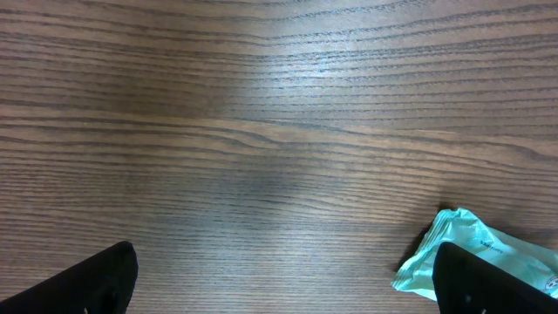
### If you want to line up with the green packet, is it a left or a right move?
Right

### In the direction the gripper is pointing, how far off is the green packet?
~9 cm

